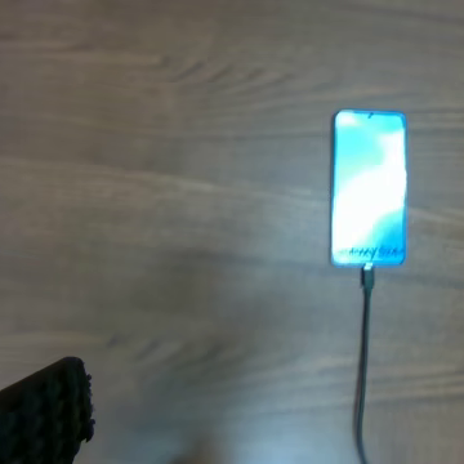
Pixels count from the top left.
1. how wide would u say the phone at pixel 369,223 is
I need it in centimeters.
Close to 8 centimeters.
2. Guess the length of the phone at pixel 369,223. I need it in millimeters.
I'd say 159 millimeters.
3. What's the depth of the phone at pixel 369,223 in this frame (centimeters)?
That's 43 centimeters.
